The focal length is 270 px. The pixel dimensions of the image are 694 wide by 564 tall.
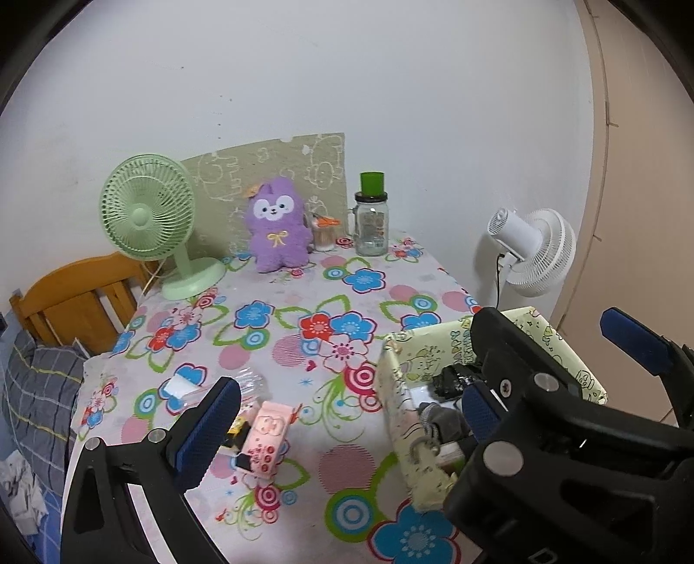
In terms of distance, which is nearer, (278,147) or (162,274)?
(278,147)

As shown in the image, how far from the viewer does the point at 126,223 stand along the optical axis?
346 millimetres

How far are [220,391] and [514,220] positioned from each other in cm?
77.2

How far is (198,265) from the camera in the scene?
0.588 m

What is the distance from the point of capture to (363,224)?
573mm

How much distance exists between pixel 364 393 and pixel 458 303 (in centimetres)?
25.0

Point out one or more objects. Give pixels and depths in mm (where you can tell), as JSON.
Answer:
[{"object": "white fan", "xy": [534, 252], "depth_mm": 639}, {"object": "green desk fan", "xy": [145, 217], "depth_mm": 357}, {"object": "flowered tablecloth", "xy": [304, 304], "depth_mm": 470}, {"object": "clear bag", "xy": [250, 378]}, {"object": "purple plush", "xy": [278, 226], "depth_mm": 547}, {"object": "pink packet", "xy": [267, 438], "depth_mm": 253}]

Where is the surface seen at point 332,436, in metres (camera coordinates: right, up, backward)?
(-0.019, -0.146, -0.267)

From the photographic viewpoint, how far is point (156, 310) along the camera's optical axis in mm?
479

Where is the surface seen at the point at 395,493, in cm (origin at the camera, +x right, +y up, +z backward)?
(4.4, -18.4, -20.8)

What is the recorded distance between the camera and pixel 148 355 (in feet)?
1.208

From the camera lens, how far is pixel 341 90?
496 millimetres

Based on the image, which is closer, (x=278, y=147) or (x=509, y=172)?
(x=278, y=147)

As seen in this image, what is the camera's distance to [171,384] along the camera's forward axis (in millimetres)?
298

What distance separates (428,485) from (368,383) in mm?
187

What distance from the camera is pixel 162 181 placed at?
34.5 cm

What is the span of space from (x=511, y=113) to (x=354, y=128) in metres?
0.533

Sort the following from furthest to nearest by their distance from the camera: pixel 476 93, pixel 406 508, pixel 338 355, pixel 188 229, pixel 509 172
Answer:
pixel 509 172, pixel 476 93, pixel 188 229, pixel 338 355, pixel 406 508
